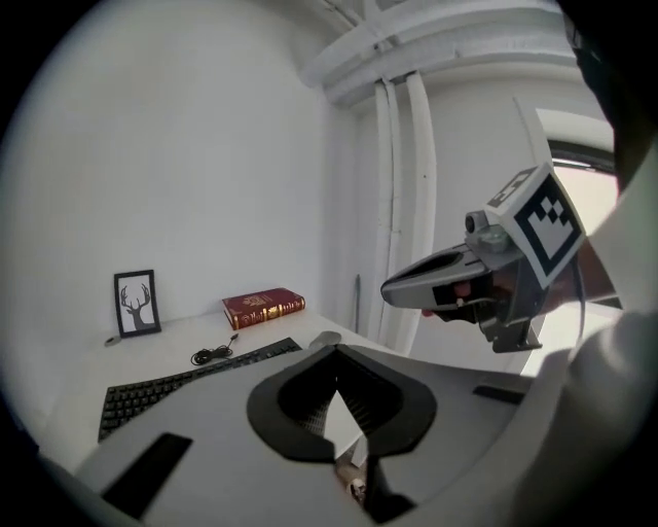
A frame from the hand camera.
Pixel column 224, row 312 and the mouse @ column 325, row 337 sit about 40.8 cm from each other.
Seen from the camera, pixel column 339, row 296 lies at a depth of 100.8 cm.
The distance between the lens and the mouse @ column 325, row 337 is 39.6 cm.
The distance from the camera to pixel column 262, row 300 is 54.3 cm.
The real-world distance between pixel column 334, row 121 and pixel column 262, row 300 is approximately 111.2 cm.
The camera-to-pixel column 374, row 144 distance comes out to 84.4 cm.
